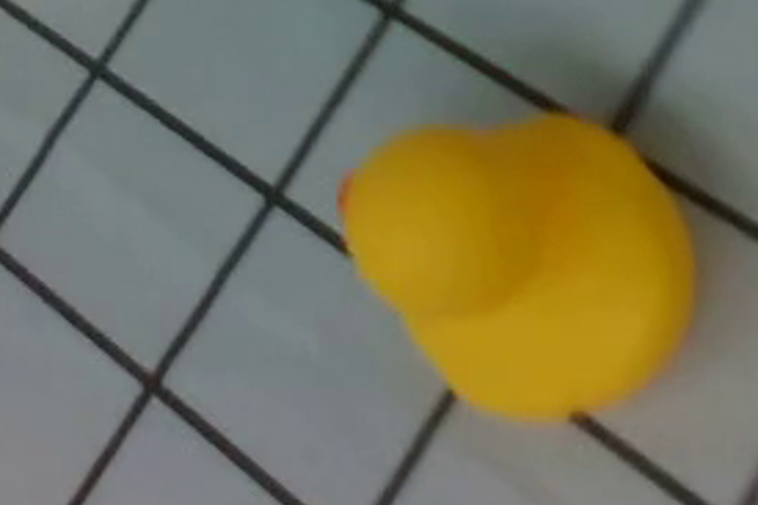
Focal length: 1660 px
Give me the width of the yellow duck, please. roughly 5.0 cm
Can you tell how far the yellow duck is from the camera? roughly 27.5 cm
